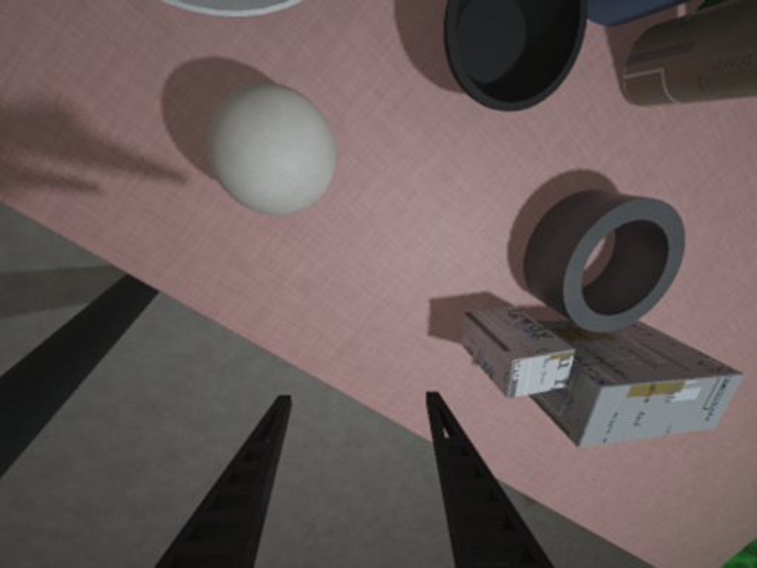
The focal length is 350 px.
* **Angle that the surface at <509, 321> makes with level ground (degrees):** 90 degrees
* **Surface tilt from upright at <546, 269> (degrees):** 0 degrees
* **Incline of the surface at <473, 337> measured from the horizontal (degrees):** 90 degrees
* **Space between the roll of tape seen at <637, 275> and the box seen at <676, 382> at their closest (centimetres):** 1.4 cm
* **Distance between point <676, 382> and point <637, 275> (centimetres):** 8.7 cm
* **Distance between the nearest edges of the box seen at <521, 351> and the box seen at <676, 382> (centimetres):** 0.4 cm
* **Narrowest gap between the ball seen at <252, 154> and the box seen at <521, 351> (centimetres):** 15.8 cm
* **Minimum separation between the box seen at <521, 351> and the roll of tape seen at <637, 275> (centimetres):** 1.9 cm
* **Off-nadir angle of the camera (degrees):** 26 degrees
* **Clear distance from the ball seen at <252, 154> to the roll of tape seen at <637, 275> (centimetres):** 17.3 cm
